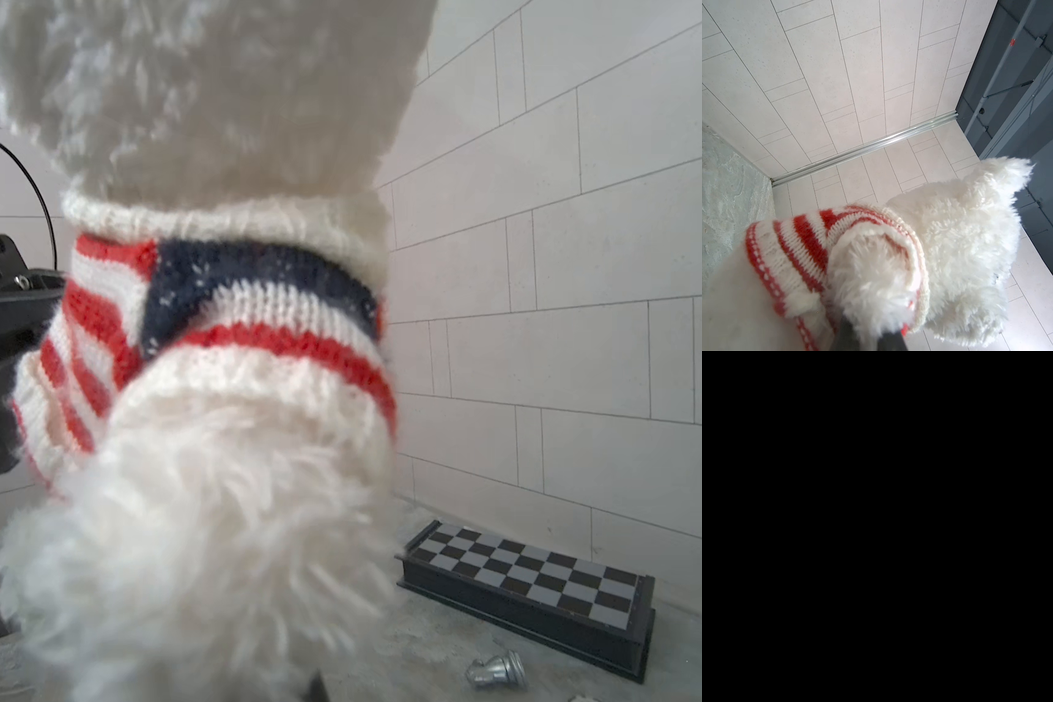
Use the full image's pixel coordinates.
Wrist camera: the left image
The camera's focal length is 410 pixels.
For this image, is the chessboard located at x=531, y=588 less than 100 centimetres away from the camera?
=> Yes
For this image, is the spot at x=616, y=405 less than 30 centimetres away from the camera?
=> No
For this image, is the spot at x=117, y=209 less than 4 centimetres away from the camera?
=> No
For this image, is the spot at x=88, y=76 less than 3 centimetres away from the camera?
=> No
For this image, is the spot at x=500, y=670 less than 3 centimetres away from the camera?
=> No
For this image, is the spot at x=634, y=295 less than 41 centimetres away from the camera?
=> No
Tell me how far into the scene the spot at x=267, y=125 sits, measured from the camera. Measure in cm.
=> 7.1 centimetres
How far do you reckon the chessboard located at x=531, y=588 is from the spot at x=616, y=405? Measure in cm.
=> 24.2 centimetres
